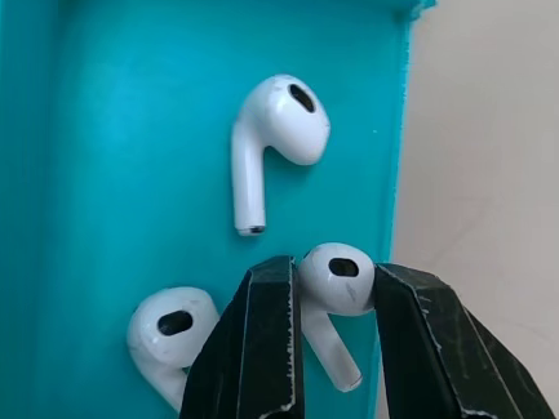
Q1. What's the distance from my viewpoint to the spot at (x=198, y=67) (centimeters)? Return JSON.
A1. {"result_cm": 11.4}

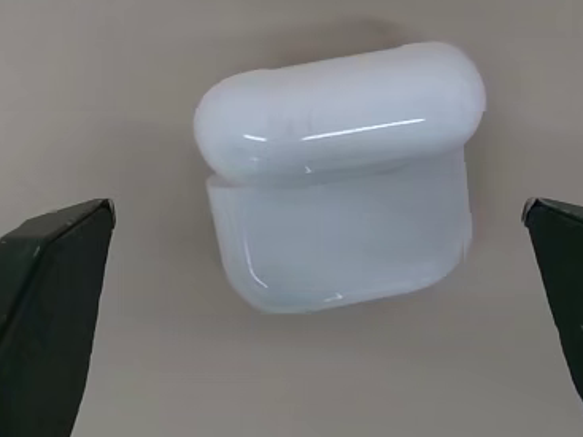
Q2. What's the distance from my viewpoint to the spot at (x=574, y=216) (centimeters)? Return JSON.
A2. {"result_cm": 9.4}

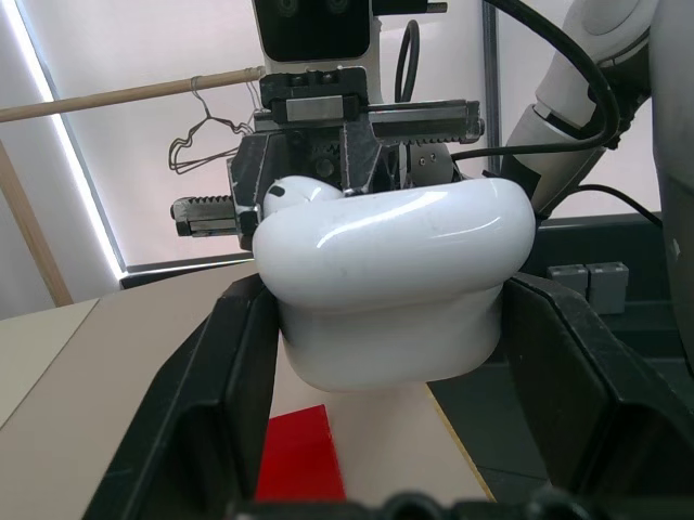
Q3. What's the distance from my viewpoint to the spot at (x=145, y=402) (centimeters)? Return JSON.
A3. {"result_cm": 6.3}

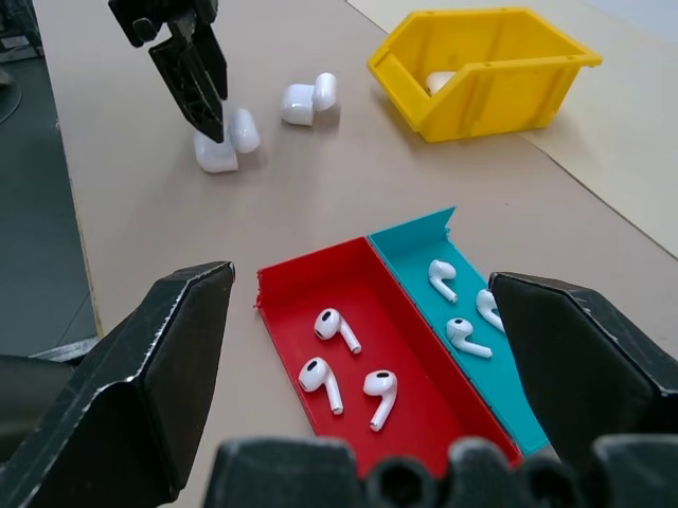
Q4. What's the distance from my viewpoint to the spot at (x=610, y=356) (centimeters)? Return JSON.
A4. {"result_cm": 6.2}

